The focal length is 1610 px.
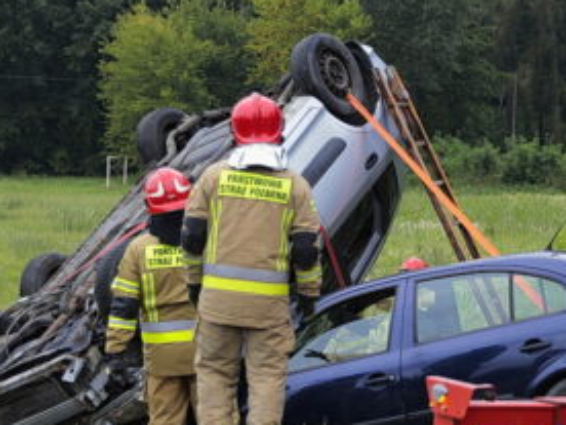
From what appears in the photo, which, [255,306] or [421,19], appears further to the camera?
[421,19]

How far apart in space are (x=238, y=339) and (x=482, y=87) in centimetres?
5967

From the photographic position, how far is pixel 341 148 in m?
10.9

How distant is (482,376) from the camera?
8.37 meters

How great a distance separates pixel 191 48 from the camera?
60.4m

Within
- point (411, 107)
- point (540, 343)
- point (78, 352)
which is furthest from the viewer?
point (411, 107)

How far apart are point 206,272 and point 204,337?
36 cm

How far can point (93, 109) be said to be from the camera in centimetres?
7131

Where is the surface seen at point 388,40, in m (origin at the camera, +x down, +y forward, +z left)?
(-6.82, 63.64, -4.16)

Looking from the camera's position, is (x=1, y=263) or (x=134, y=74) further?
(x=134, y=74)

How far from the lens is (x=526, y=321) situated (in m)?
8.43

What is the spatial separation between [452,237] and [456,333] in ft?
11.5

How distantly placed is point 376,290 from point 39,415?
217 centimetres

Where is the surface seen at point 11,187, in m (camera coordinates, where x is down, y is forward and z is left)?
(-0.85, 56.26, 9.18)

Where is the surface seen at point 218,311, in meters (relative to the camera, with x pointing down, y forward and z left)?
(0.52, 8.71, 0.34)

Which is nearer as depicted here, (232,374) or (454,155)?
(232,374)

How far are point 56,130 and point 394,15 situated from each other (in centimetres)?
1752

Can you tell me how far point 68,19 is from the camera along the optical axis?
70.8 m

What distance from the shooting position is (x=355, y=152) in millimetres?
11024

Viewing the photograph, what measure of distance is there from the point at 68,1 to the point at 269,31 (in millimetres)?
17028

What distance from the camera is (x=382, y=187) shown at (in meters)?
11.5

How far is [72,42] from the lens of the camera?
70974 mm

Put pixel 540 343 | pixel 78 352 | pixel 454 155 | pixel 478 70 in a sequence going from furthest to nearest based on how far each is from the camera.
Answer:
pixel 478 70
pixel 454 155
pixel 78 352
pixel 540 343
